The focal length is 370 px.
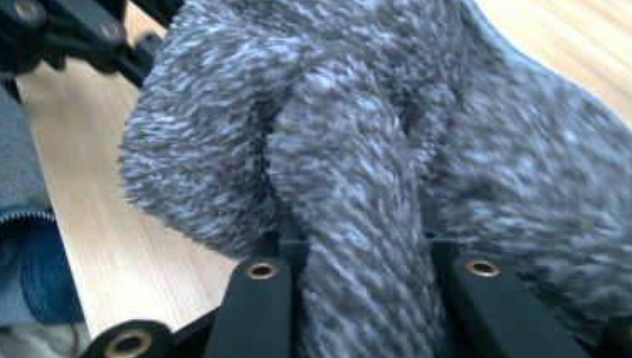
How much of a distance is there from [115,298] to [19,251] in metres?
0.096

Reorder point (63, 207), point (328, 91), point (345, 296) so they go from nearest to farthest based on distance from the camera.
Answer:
1. point (345, 296)
2. point (328, 91)
3. point (63, 207)

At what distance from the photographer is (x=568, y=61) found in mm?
290

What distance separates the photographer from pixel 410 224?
76 mm

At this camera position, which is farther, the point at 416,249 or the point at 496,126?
the point at 496,126

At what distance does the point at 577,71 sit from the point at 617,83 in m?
0.030

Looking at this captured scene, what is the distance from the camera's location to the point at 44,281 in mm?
227

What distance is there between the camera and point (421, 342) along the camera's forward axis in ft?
0.212

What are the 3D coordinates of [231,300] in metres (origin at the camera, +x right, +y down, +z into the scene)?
(-0.015, 0.021, 0.063)

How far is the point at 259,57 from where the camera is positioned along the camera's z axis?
0.091 m

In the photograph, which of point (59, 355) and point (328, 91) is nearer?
point (328, 91)

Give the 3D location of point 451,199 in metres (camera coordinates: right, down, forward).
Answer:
(0.041, 0.006, 0.111)

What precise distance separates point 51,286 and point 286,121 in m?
0.223

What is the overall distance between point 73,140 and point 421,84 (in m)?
0.228

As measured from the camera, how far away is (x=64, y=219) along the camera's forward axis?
8.19 inches

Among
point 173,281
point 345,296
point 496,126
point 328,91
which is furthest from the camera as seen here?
point 173,281

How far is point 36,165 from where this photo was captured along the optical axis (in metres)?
0.955

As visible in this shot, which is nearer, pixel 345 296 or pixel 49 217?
pixel 345 296

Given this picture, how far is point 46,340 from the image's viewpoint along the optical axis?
230mm

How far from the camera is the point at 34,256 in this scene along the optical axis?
0.229m

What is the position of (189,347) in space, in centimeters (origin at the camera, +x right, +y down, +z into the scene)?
(-2.3, 3.0, 6.5)

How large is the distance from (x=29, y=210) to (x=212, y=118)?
0.198m
